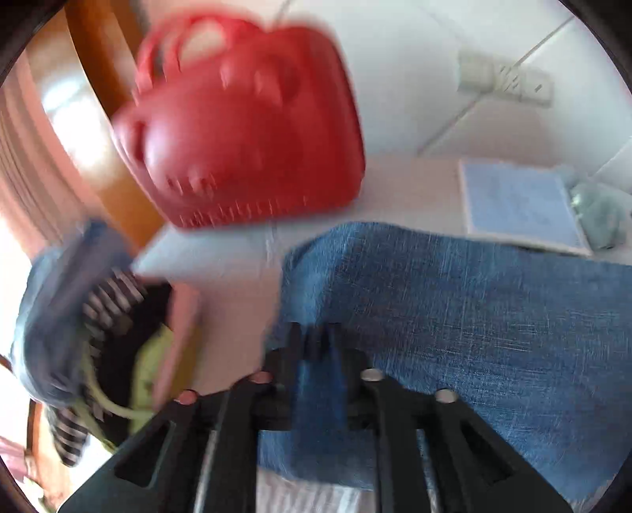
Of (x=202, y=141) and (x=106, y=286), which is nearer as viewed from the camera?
(x=106, y=286)

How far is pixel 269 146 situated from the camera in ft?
0.821

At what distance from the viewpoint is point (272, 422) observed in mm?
67

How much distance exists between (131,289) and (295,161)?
0.227 m

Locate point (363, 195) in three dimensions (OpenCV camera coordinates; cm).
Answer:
(7.1, -10.4, 33.8)

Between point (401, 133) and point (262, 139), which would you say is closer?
point (262, 139)

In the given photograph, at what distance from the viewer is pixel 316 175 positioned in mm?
285

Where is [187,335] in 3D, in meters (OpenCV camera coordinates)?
(-0.138, 0.075, 0.237)

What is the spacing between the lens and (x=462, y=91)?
36.9cm

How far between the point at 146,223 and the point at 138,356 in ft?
2.119

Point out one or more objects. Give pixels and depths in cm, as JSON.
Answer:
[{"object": "red plastic basket", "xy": [245, 130], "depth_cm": 23.4}, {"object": "blue booklet", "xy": [518, 205], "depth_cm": 24.6}]

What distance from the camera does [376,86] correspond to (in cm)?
42.9

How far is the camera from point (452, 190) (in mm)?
300

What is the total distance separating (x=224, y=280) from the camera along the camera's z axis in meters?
0.305

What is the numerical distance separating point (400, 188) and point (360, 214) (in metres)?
0.080

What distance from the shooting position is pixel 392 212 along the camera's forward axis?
0.997 ft

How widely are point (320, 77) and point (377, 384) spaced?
27.3 cm

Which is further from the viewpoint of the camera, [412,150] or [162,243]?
[412,150]
